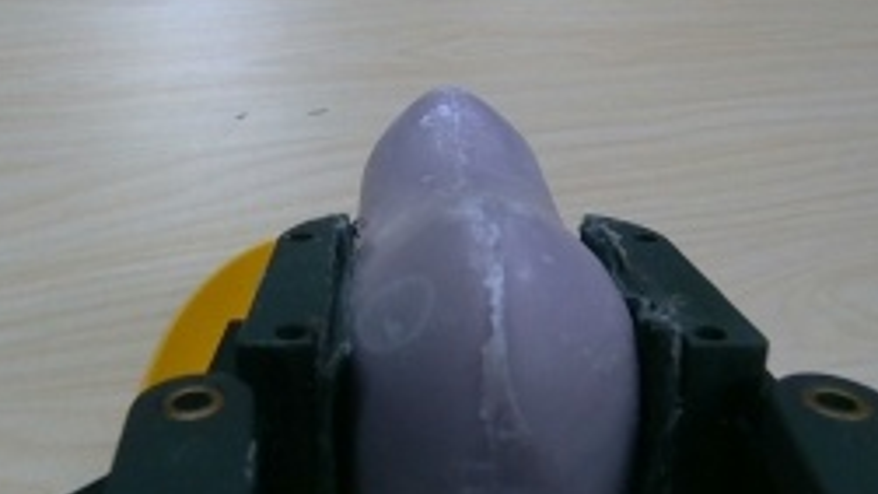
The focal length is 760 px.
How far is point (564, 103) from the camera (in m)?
0.367
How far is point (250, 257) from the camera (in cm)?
21.2
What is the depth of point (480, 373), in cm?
7.0
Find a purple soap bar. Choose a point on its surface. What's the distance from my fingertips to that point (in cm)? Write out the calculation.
Where the fingertips would meet: at (470, 275), depth ~ 11.4 cm
Purple soap bar: at (494, 362), depth ~ 7.0 cm
Ahead = object depth - fingertip depth = 7.0 - 11.4 = -4.4 cm
Right of the fingertips ~ -0.1 cm
Down from the fingertips ~ 0.5 cm
Total distance = sqrt(ahead**2 + right**2 + down**2) = sqrt((-4.4)**2 + (-0.1)**2 + 0.5**2) = 4.4 cm
